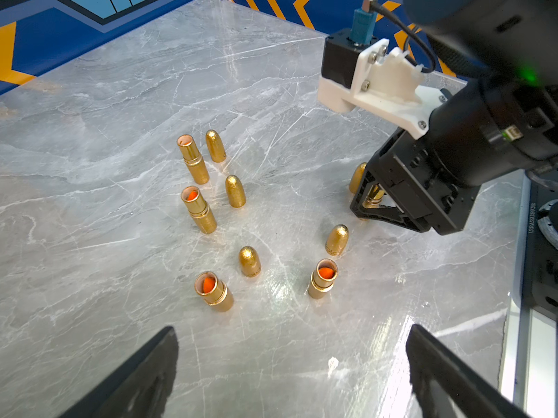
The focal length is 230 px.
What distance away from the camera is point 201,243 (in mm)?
253

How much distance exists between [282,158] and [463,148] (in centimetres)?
20.2

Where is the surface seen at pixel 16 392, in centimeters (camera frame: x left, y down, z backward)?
(20.1, 13.3, -19.7)

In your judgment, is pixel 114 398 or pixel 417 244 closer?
pixel 114 398

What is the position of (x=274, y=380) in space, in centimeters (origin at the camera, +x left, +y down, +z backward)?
(0.3, 13.0, -19.2)

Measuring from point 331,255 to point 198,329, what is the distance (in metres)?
0.139

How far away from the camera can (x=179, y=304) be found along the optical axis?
0.224 metres

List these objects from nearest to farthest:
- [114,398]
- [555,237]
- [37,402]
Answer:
[114,398], [37,402], [555,237]

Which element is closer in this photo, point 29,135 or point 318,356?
point 318,356

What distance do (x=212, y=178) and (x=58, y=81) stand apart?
1.099 feet

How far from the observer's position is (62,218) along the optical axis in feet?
0.895

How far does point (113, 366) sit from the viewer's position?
0.202m

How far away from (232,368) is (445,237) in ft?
0.802

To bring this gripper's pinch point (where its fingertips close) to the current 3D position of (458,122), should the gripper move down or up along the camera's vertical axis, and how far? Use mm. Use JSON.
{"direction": "up", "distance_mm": 100}

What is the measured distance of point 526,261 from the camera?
228 mm

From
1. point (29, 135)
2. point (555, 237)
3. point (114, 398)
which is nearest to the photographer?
point (114, 398)

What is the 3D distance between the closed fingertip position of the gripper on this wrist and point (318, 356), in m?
0.126

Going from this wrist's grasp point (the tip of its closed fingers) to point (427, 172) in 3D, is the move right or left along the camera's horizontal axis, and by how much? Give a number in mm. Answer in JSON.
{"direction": "right", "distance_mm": 98}

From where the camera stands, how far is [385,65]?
0.162 metres

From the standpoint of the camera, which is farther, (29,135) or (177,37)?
(177,37)

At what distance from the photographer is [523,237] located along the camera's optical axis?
0.795 ft

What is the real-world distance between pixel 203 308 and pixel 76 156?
26.0 cm

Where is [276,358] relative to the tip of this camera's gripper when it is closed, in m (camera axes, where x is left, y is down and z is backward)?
(0.008, 0.069, -0.104)

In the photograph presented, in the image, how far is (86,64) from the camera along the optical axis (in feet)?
1.389

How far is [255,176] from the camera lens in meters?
0.294

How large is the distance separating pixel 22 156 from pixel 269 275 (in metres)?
0.350

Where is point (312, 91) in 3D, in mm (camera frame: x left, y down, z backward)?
(-56, -178, -375)
